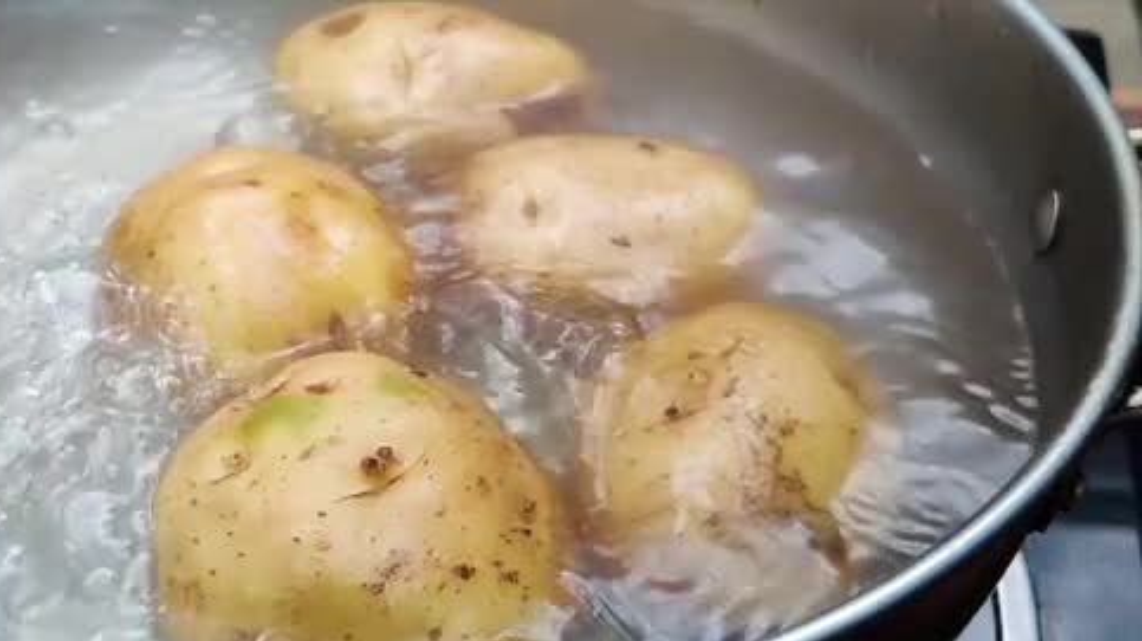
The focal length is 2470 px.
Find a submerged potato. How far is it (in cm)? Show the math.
Position in the image: (353, 519)
Edge pixels: (159, 528), (556, 504)
Size in pixels = √((556 - 159)² + (528 - 504)²) = 398 px
Actual size ≈ 7.8 cm
Distance = focal length × actual size / size in pixels = 2470 × 7.8 / 398 = 48.4 cm
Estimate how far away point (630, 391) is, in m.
0.529
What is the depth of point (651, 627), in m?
0.490
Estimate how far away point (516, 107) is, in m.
0.624
